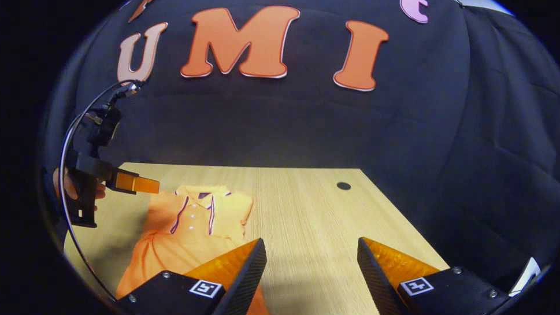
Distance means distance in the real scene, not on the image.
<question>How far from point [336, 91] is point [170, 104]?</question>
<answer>57.4 cm</answer>
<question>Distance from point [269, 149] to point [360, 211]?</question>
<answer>39.0 cm</answer>
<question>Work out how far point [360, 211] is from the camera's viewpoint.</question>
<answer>47.2 cm</answer>
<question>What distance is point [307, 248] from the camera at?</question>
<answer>34.6 cm</answer>
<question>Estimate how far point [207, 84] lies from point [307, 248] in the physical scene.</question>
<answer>59.5 cm</answer>
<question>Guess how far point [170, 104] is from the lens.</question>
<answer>55.5 cm</answer>
